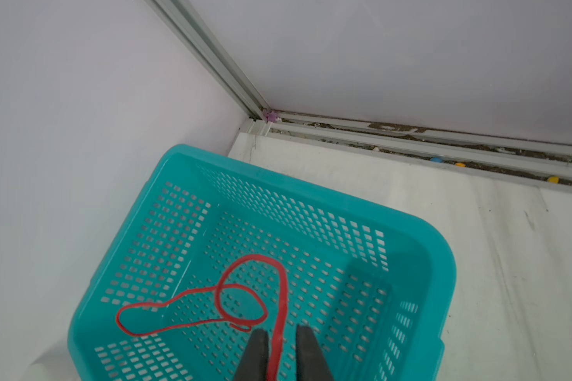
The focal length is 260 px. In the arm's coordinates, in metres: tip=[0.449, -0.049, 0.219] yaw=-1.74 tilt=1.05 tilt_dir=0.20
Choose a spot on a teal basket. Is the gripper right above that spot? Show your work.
Teal basket: at (367, 260)
Spot straight below the gripper: (385, 335)
Offset right in the picture ≈ -0.003 m
Offset up in the picture ≈ 0.061 m
Picture right, in the arm's axes = (cos(yaw), sin(yaw)) = (cos(-1.74), sin(-1.74)) = (-0.168, -0.986)
Picture up, in the arm's axes = (-sin(yaw), cos(yaw)) = (0.986, -0.168)
Move = offset right * picture right + offset up * picture up = -0.003 * (-0.168, -0.986) + 0.061 * (0.986, -0.168) = (0.061, -0.007) m
New position = tip + move = (0.449, -0.049) + (0.061, -0.007) = (0.510, -0.056) m
Distance to move = sqrt(0.061^2 + (-0.007)^2) = 0.061 m
Lined up (within 0.02 m)? 0.061 >= 0.02, so no
